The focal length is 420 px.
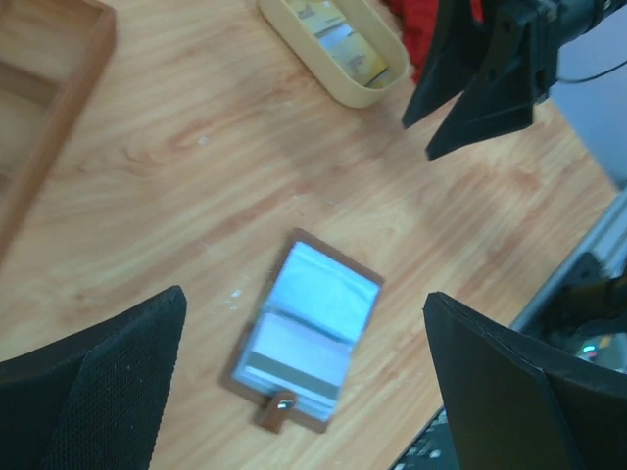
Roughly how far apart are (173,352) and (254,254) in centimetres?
25.7

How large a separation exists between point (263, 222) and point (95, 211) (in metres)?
0.146

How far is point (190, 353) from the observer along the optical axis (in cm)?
34.6

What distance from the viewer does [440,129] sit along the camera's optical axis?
0.325m

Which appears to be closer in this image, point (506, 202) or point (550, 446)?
point (550, 446)

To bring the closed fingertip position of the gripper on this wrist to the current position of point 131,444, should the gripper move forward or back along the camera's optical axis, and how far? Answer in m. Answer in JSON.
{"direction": "back", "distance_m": 0.046}

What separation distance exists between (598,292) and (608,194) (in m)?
0.250

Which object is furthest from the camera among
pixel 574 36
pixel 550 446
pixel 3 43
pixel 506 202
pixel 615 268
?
pixel 615 268

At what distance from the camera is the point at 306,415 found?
36.0cm

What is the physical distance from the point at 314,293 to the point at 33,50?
32.8 cm

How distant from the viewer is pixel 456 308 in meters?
0.119

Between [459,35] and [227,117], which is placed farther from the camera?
[227,117]

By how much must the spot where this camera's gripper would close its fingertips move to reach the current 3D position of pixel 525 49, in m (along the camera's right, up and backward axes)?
(0.138, 0.138, -0.120)

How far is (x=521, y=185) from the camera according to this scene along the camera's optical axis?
0.572 metres

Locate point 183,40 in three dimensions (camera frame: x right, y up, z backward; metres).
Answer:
(-0.134, 0.200, -0.433)

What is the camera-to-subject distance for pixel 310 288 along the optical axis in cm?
39.0

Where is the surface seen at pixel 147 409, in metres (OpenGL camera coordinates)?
(-0.045, -0.048, -0.113)

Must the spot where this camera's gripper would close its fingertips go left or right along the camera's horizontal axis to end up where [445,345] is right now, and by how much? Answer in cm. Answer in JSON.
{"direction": "right", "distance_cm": 4.2}

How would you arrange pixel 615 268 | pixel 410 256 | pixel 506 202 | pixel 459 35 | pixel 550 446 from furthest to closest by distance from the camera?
pixel 615 268 → pixel 506 202 → pixel 410 256 → pixel 459 35 → pixel 550 446

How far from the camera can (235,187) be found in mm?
406

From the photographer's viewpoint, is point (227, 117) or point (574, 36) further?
point (227, 117)

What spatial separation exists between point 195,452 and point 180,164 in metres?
0.248

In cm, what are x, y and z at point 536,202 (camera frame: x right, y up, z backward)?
(30.1, 4.4, -57.4)

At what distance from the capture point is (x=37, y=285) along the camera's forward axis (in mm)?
318

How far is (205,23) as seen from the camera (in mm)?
449

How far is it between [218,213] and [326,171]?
129mm

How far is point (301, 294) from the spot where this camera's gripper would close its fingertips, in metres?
0.240
